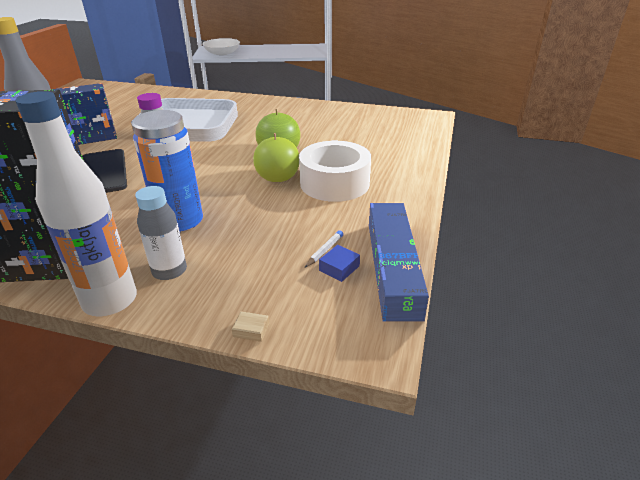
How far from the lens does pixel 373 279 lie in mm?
558

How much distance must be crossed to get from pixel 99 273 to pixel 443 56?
2985mm

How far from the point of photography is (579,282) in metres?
1.725

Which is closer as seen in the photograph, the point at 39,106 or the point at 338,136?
the point at 39,106

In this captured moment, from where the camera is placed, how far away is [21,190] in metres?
0.491

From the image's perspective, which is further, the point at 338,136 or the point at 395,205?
the point at 338,136

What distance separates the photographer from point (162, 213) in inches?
20.40

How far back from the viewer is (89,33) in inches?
195.13

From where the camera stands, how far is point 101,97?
840mm

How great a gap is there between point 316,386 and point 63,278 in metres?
0.333

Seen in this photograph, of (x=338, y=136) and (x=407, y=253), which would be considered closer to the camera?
(x=407, y=253)

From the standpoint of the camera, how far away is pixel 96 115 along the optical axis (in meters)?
0.853

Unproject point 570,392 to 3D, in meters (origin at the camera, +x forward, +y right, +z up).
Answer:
(1.346, 0.714, -0.435)

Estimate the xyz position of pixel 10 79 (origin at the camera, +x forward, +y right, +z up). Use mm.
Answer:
(688, -451, 234)

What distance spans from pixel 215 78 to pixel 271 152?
10.770ft

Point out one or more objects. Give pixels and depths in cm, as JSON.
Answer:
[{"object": "phone", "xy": [108, 168], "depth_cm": 77.5}, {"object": "pencil", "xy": [324, 248], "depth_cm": 59.4}]

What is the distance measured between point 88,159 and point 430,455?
1.039 meters

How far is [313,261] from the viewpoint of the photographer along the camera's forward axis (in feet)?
1.893
